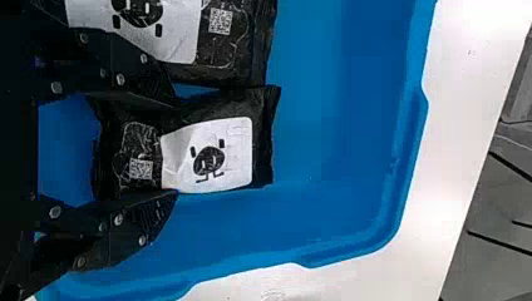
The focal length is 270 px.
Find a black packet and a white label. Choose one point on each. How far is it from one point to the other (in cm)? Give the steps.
Black packet: at (143, 128), depth: about 15.5 cm
White label: at (207, 148), depth: about 16.7 cm
Offset across the image: about 3.6 cm
Depth offset = 16.7 - 15.5 = 1.2 cm
Total distance = sqrt(offset across the image^2 + depth offset^2) = sqrt(3.6^2 + 1.2^2) = 3.8 cm
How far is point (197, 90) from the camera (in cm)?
19.6
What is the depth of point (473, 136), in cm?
30.2
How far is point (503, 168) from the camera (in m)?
1.549
